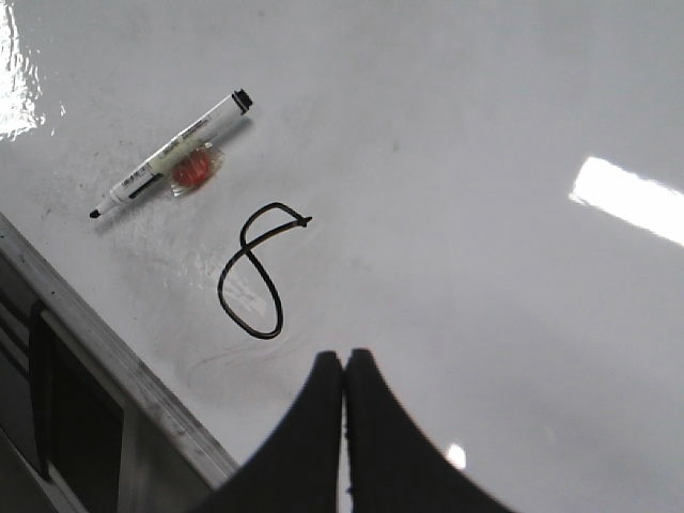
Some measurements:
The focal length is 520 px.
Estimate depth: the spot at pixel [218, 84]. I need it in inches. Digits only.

15.5

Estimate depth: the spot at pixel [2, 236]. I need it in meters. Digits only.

0.405

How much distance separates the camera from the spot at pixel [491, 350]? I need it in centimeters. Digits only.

27.3

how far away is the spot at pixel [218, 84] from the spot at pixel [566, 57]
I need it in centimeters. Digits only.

24.1

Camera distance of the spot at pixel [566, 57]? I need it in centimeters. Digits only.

31.3

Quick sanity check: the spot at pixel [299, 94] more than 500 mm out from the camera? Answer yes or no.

No.

